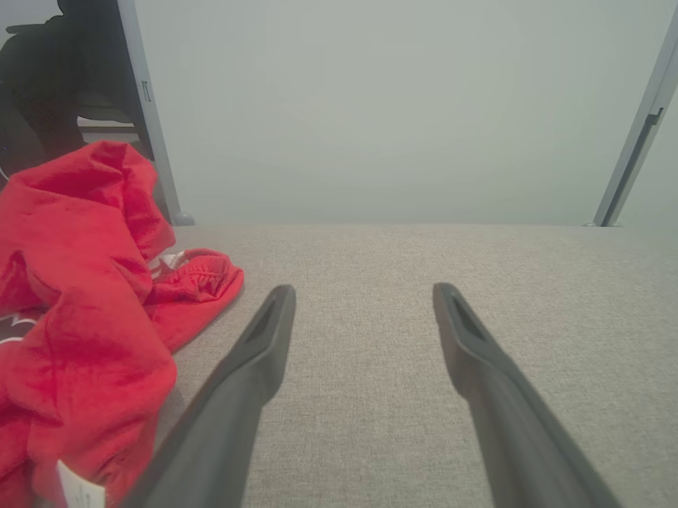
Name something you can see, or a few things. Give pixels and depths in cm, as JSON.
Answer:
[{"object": "garment", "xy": [59, 303], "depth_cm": 17.8}]

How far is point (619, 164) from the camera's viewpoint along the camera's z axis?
27.72 inches

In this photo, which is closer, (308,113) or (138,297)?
(138,297)

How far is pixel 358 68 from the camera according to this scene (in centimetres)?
61.0

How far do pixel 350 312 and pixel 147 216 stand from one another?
6.90 inches

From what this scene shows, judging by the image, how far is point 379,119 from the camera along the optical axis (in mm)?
658

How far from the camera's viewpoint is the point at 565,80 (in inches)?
24.34

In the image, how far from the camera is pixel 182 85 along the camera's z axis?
0.632 meters

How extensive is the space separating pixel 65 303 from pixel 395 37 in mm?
614

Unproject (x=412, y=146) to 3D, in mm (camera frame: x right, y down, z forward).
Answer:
(146, -215, 685)

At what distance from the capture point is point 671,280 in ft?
1.091

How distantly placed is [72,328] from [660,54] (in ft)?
3.130

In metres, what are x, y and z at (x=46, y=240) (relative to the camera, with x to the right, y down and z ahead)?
(-0.174, -0.008, 0.217)

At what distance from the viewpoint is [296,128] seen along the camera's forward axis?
0.670m

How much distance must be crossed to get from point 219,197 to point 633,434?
740mm

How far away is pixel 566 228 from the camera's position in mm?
449

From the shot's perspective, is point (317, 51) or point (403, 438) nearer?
point (403, 438)

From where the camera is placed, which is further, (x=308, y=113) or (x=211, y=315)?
(x=308, y=113)
